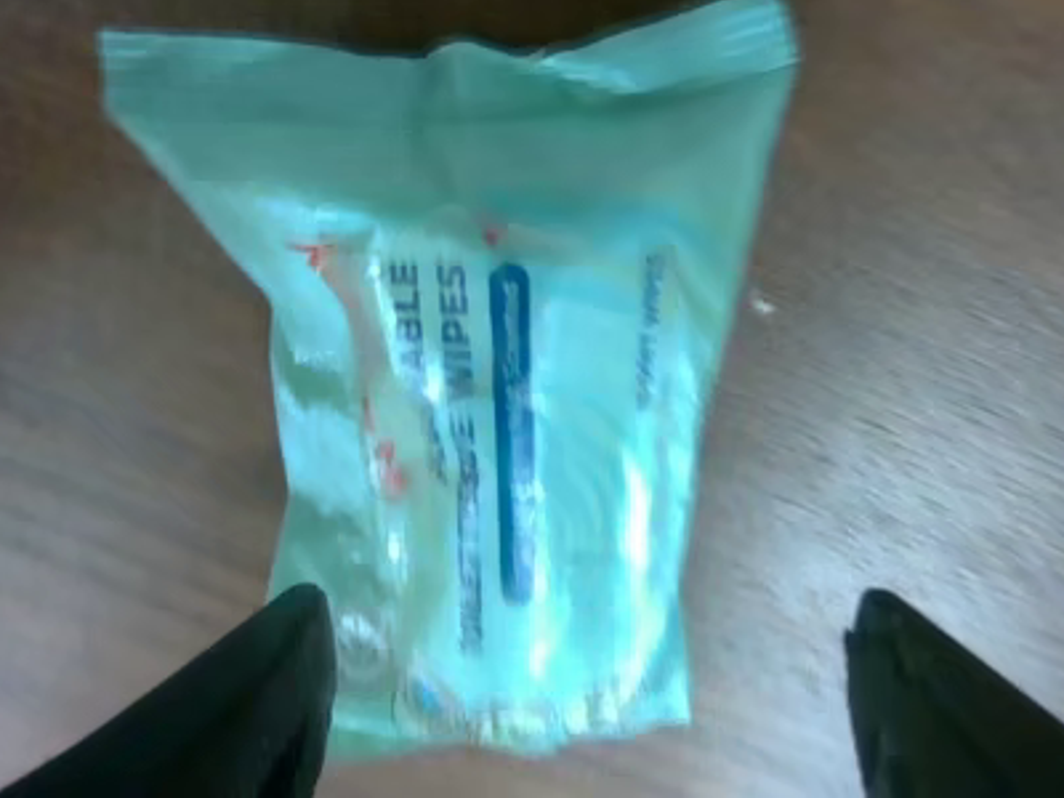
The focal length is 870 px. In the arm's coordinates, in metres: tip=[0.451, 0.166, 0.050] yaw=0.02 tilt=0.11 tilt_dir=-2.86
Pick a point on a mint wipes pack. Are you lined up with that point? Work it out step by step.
Mint wipes pack: at (477, 203)
Where the gripper would land: (623, 378)
Offset right in the image: about -0.015 m
Offset up in the image: about 0.040 m
Image right, in the arm's axes = (cos(yaw), sin(yaw)) = (cos(0.02), sin(0.02)) = (1.000, 0.020)
Image up, in the arm's axes = (-sin(yaw), cos(yaw)) = (-0.020, 1.000)
Move = offset right * image right + offset up * image up = -0.015 * (1.000, 0.020) + 0.040 * (-0.020, 1.000) = (-0.016, 0.040) m
New position = tip + move = (0.451, 0.166) + (-0.016, 0.040) = (0.435, 0.206) m
Length of the move = sqrt((-0.016)^2 + 0.040^2) = 0.043 m
Lined up (within 0.02 m)? 0.043 >= 0.02, so no
